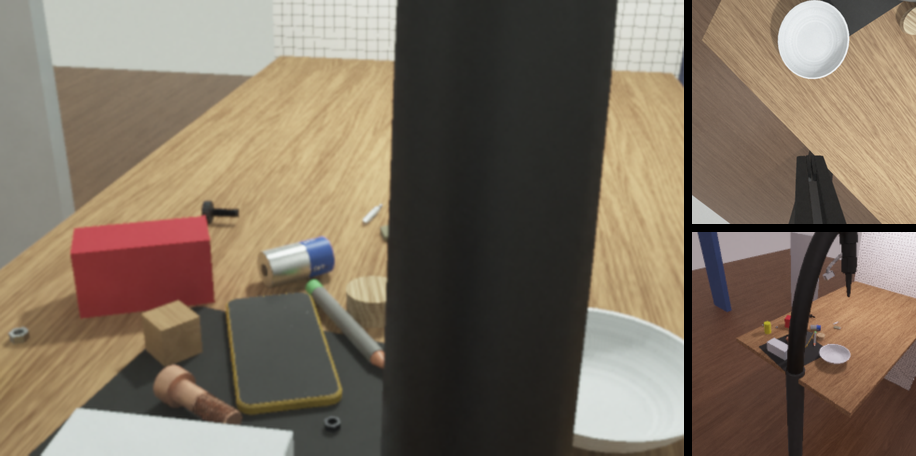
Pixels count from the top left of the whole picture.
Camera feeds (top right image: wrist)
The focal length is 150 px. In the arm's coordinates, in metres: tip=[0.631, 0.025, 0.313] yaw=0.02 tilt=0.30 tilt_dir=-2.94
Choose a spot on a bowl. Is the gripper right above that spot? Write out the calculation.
Bowl: at (813, 39)
Spot straight below the gripper: (834, 65)
Gap right in the picture ≈ -0.053 m
Gap up in the picture ≈ 0.050 m
Picture right, in the arm's axes = (cos(yaw), sin(yaw)) = (cos(0.02), sin(0.02)) = (1.000, 0.020)
Picture up, in the arm's axes = (-sin(yaw), cos(yaw)) = (-0.020, 1.000)
Move = gap right × picture right + gap up × picture up = -0.053 × (1.000, 0.020) + 0.050 × (-0.020, 1.000) = (-0.054, 0.049) m
Target = tip + move = (0.631, 0.025) + (-0.054, 0.049) = (0.577, 0.074) m
Length of the move = √((-0.054)² + 0.049²) = 0.073 m
Lined up (within 0.02 m)? 0.073 ≥ 0.02, so no
